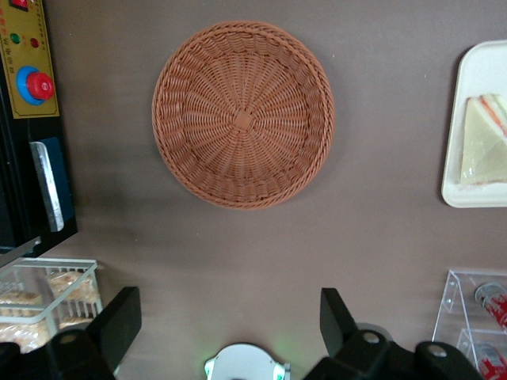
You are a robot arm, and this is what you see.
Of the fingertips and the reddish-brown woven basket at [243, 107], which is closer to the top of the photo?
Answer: The reddish-brown woven basket at [243, 107]
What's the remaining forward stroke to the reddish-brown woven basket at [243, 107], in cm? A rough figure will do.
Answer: Approximately 38 cm
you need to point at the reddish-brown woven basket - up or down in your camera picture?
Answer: Up
